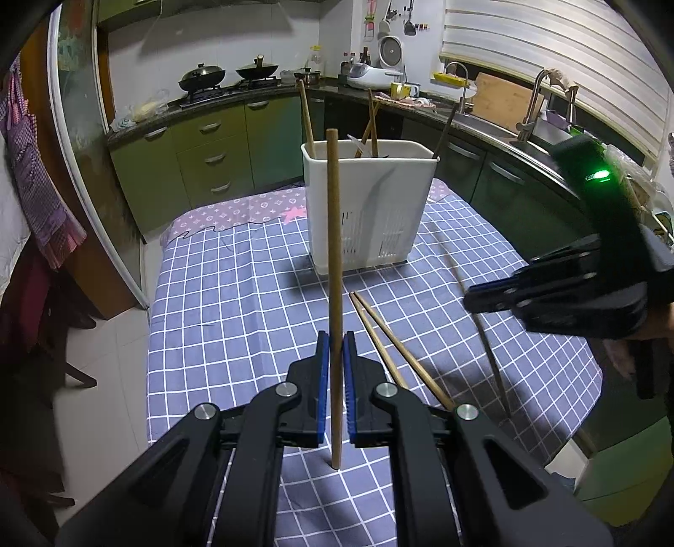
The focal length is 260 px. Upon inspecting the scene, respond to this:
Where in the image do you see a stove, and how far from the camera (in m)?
(204, 95), 1.221 m

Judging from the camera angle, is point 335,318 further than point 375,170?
No

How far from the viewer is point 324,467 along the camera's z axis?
184 millimetres

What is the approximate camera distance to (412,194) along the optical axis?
27.1 cm

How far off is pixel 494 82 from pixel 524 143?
0.47 m

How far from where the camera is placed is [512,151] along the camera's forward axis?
2.076 feet

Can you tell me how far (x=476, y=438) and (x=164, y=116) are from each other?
168.4 cm

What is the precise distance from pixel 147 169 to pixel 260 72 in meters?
0.96

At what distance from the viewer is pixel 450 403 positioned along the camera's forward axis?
22.2 centimetres

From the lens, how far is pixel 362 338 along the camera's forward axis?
0.28m

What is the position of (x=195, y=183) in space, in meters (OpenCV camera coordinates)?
(-0.904, -0.606, 1.437)

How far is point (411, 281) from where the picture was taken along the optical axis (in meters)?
0.34

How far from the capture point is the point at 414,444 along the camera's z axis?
0.182ft

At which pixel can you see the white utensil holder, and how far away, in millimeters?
(371, 211), 277 millimeters

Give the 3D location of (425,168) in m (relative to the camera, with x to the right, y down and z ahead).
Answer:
(0.098, -0.115, 0.248)

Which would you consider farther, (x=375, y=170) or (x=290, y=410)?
(x=375, y=170)

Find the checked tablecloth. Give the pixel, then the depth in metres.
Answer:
(236, 295), 0.313 metres

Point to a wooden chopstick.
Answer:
(334,261)

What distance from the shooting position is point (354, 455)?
19.2cm

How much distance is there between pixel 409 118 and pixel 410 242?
2.786ft

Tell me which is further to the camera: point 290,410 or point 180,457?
point 290,410
